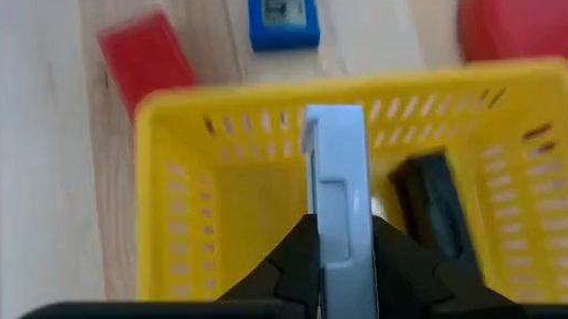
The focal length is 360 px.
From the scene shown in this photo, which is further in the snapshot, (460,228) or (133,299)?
(133,299)

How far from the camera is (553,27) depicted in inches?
6.22

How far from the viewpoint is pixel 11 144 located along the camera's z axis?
0.596 feet

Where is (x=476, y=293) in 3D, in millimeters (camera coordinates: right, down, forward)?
(34, 24, 59)

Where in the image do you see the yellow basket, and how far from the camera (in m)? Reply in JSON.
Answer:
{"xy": [178, 190], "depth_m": 0.132}

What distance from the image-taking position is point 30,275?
0.165 metres

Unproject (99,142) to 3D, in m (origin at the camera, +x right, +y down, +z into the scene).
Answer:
(-0.089, -0.008, 0.180)

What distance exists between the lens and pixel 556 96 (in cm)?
12.0

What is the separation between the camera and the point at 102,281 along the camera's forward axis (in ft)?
0.534

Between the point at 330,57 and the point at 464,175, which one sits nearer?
the point at 464,175

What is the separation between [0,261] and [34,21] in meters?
0.124

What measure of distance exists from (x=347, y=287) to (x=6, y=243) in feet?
0.545

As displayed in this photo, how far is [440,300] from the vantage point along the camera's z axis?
5.7 cm

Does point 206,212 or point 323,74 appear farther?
point 323,74

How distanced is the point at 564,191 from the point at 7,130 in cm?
24.7

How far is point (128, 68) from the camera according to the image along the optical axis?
0.172 metres

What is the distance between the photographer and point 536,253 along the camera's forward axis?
134 mm

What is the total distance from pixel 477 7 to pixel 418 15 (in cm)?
3.0

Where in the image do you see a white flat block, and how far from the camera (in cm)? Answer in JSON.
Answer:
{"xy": [335, 179], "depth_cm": 8.8}
